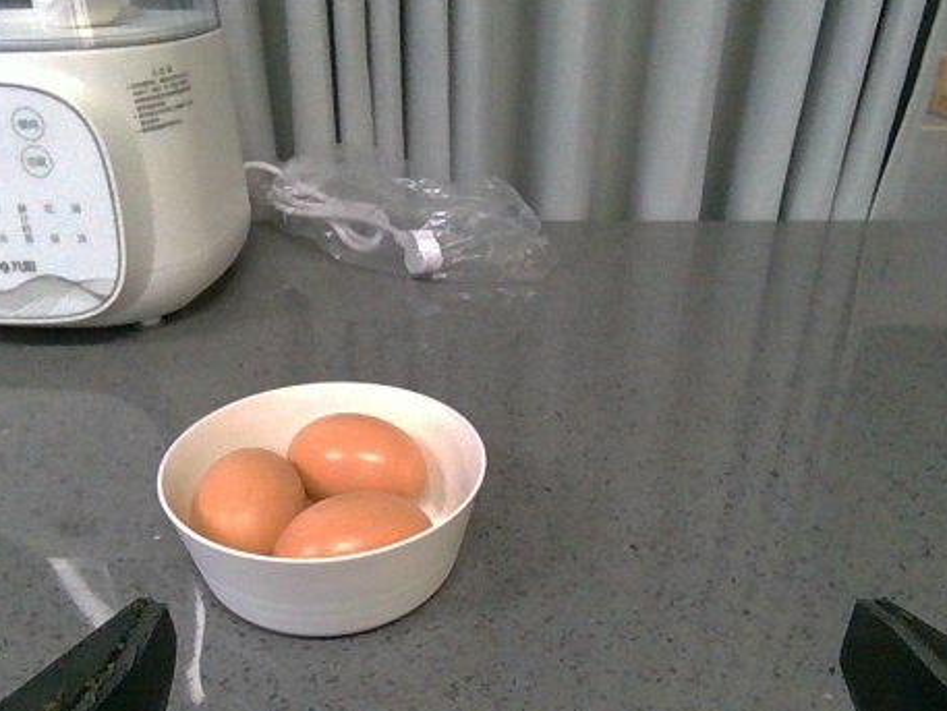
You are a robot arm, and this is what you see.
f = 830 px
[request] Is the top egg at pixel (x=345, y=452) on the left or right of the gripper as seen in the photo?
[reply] That's left.
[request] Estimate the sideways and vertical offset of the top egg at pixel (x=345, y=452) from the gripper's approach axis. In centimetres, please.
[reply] It's 4.0 centimetres left and 9.3 centimetres down.
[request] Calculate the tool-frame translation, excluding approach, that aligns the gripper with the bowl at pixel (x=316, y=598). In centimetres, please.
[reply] Move 4.4 centimetres left and 10.7 centimetres down.
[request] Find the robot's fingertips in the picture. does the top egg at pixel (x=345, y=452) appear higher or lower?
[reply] The top egg at pixel (x=345, y=452) is higher in the picture.
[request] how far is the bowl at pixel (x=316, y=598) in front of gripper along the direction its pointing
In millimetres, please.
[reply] About 126 millimetres along the axis.
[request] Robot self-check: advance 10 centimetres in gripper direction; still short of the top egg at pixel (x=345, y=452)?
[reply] Yes.
